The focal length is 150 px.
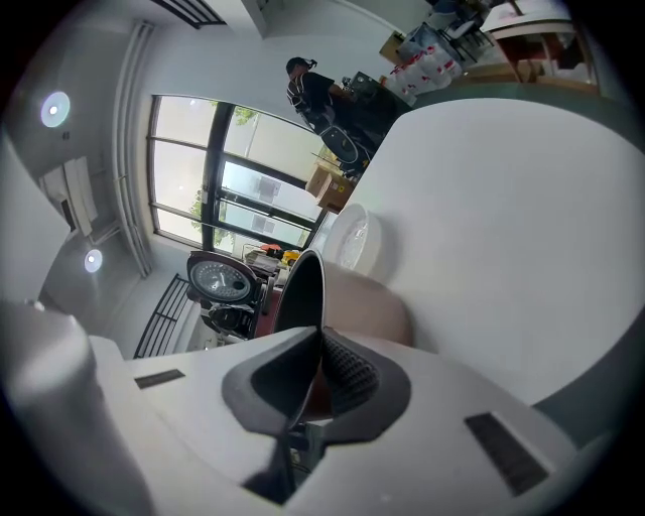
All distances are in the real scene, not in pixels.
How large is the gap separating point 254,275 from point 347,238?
1.137 feet

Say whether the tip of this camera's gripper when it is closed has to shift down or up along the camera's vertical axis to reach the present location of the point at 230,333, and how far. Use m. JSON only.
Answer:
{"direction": "down", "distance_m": 0.696}

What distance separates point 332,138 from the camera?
1398 millimetres

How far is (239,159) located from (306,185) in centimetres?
144.9

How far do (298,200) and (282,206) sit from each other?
37.6 centimetres

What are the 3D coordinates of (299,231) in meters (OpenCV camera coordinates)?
(-0.559, -0.573, 3.569)

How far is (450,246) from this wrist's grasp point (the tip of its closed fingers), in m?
0.18

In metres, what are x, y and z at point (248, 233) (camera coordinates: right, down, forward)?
(-1.815, -0.534, 3.453)

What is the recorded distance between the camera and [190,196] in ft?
8.73

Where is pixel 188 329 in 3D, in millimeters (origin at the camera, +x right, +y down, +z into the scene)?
(-3424, 1883, 2897)

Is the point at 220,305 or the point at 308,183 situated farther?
the point at 308,183

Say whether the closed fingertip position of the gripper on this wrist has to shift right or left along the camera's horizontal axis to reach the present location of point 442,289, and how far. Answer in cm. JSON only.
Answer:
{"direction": "right", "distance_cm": 14.8}

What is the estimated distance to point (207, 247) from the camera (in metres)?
3.56

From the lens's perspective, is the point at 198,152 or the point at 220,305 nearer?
the point at 220,305

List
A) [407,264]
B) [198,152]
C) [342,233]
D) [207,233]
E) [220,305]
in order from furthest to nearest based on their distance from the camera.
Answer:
[207,233] > [198,152] > [220,305] > [342,233] > [407,264]

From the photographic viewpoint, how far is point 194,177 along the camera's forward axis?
2426mm

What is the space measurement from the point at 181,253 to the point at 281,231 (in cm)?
296.2

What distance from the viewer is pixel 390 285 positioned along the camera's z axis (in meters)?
0.23

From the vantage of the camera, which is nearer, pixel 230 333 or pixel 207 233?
pixel 230 333

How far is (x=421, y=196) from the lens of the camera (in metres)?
0.22

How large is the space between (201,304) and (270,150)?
268.6 cm

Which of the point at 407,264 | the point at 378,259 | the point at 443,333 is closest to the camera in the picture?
the point at 443,333

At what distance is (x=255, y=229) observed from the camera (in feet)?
11.25

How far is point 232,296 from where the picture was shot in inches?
22.05

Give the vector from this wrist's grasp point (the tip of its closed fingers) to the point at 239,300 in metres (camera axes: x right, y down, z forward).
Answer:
(-0.341, 0.136, 0.464)

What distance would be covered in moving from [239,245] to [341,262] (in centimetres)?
396.7

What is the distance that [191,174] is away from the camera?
2.38m
